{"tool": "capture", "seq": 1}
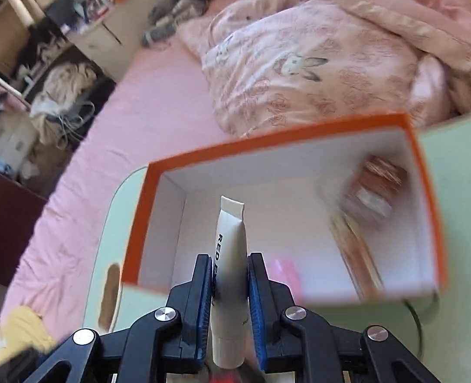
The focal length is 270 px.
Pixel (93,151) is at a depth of 38.1 inches.
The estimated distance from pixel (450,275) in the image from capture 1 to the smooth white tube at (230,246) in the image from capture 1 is 7.2 inches.
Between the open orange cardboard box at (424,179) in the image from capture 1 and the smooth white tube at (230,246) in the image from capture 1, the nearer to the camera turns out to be the smooth white tube.
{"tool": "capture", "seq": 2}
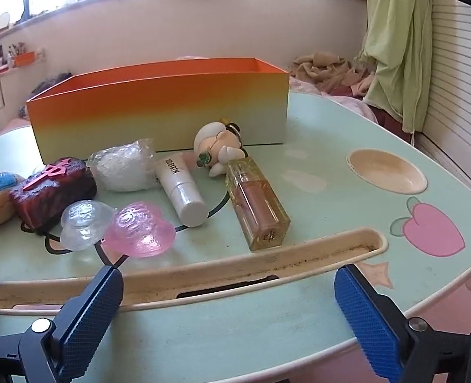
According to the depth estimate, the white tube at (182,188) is 6.0 inches from the camera.
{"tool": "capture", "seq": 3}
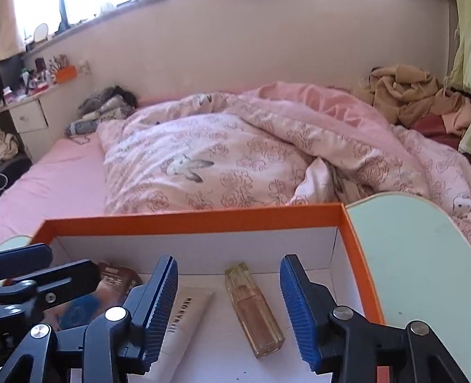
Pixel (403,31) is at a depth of 31.1 inches.
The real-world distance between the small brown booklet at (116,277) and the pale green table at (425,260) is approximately 10.4 inches.
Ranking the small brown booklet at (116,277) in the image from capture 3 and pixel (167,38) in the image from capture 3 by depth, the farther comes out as pixel (167,38) in the image from capture 3.
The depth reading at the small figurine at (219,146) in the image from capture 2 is 7.3 inches.
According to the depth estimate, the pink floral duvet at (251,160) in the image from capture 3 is 16.3 inches from the camera.
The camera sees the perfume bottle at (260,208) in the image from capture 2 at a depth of 5.6 inches.
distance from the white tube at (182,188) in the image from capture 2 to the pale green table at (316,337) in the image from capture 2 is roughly 4.2 inches
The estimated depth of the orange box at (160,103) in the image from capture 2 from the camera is 8.1 inches.
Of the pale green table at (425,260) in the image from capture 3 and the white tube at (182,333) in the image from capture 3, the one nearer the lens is the white tube.
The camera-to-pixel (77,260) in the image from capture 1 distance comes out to 28.4 inches.
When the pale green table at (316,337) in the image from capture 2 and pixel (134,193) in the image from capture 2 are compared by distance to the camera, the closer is the pale green table at (316,337) in the image from capture 2.
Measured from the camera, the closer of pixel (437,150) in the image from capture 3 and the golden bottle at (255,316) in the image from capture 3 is the golden bottle at (255,316) in the image from capture 3.
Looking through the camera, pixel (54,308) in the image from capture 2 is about 4.1 inches away.
